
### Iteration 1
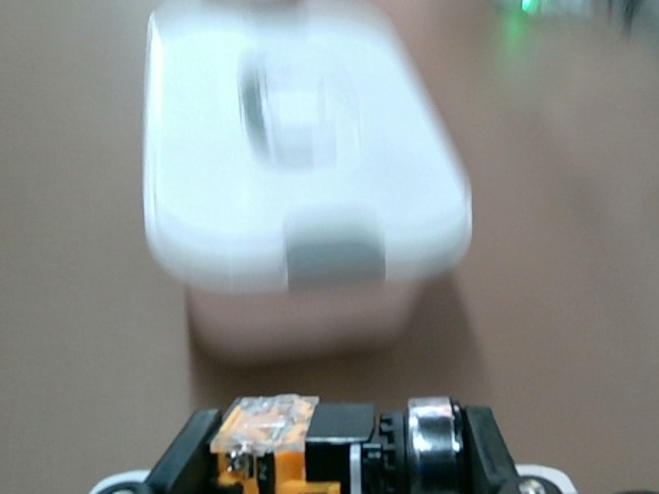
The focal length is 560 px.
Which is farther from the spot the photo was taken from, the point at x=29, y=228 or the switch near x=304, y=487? The point at x=29, y=228.
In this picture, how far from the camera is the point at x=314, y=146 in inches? Approximately 18.0 inches.

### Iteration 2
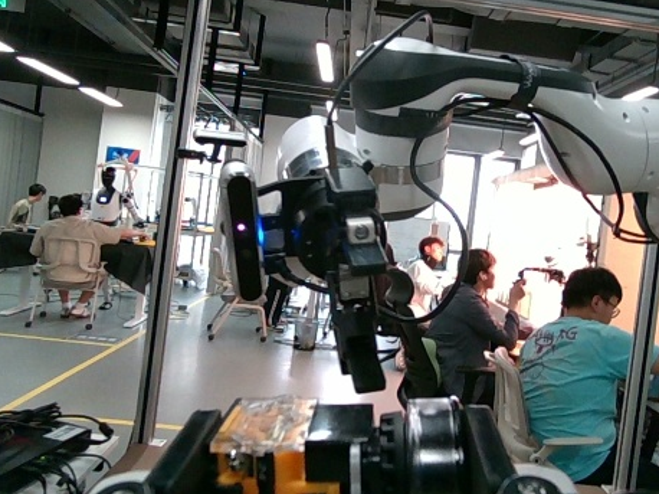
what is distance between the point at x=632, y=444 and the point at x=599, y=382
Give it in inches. Approximately 26.7 inches.
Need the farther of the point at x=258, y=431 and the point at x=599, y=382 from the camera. The point at x=599, y=382.

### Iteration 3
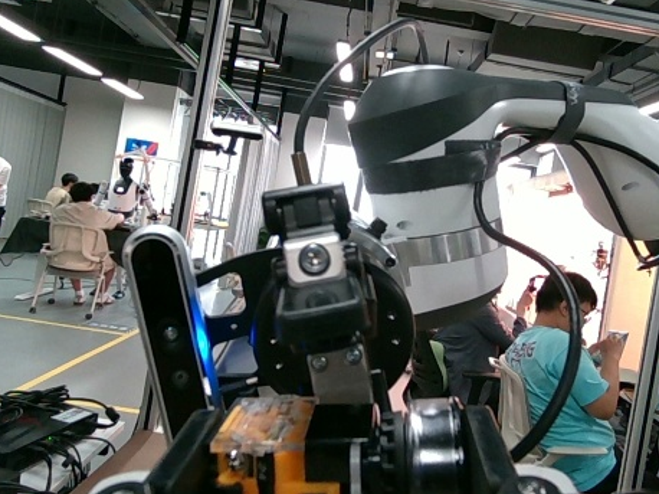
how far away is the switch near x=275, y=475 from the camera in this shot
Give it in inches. Approximately 5.2 inches.
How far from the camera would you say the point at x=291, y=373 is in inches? Approximately 6.7 inches.
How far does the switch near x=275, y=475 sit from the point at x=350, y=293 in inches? Approximately 1.8 inches.
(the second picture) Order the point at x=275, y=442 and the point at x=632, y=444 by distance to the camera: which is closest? The point at x=275, y=442.
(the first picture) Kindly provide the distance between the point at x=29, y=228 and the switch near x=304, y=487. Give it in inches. Approximately 20.5 inches.
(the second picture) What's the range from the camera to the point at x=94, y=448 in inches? Approximately 49.7 inches.
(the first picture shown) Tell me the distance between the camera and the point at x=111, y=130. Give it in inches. Approximately 26.6 inches.
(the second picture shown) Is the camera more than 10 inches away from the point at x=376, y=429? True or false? False.
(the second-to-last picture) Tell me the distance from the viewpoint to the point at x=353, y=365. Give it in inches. Approximately 18.3 inches.
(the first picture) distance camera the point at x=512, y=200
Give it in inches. Approximately 26.2 inches.
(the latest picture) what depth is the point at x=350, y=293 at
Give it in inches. Approximately 5.2 inches.
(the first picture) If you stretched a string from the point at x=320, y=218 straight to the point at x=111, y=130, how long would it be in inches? Approximately 15.3 inches.
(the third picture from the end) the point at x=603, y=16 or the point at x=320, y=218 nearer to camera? The point at x=320, y=218.
